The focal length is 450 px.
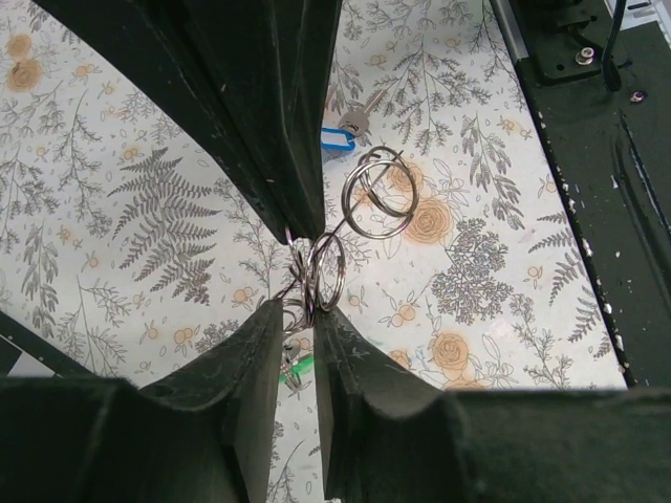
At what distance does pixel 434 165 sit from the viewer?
1.276 feet

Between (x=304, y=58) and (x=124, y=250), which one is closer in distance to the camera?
(x=304, y=58)

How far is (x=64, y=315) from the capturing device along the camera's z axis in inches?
14.65

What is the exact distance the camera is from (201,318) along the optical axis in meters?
0.365

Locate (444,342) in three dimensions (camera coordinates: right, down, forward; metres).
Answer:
(0.082, 0.069, 0.350)

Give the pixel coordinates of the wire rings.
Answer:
(381,194)

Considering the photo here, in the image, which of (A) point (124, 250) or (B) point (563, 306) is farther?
(A) point (124, 250)

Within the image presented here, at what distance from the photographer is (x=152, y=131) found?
415mm

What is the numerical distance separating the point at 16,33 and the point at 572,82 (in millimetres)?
559

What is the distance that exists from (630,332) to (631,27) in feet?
0.865

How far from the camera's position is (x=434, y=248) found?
14.55 inches

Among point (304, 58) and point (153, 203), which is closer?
point (304, 58)

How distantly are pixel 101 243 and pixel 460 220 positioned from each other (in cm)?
31.2

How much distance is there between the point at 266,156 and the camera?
10.4 cm

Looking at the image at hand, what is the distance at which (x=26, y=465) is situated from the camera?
1.11 inches

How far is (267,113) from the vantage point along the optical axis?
95mm

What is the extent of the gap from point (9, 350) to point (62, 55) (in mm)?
305

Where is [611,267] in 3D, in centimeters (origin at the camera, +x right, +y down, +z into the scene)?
(20.8, 1.3, 35.6)
